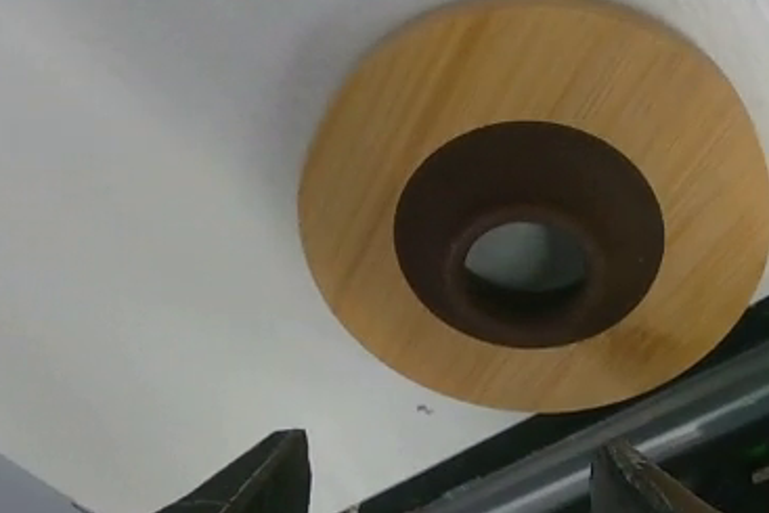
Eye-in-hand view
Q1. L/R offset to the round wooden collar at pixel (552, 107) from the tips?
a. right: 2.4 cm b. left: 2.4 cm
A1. a. right: 2.4 cm

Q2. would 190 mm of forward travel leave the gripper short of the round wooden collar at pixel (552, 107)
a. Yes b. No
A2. b. No

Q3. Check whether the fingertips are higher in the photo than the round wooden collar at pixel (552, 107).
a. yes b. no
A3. b. no

